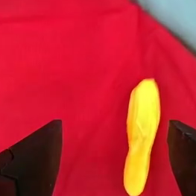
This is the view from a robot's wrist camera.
Going straight from the point at (1, 62) to the small yellow toy vegetable at (140, 136) covers 10 centimetres.
From the lens, the small yellow toy vegetable at (140, 136) is about 13 centimetres away.
The scene depth at the point at (16, 134) is 14 centimetres.
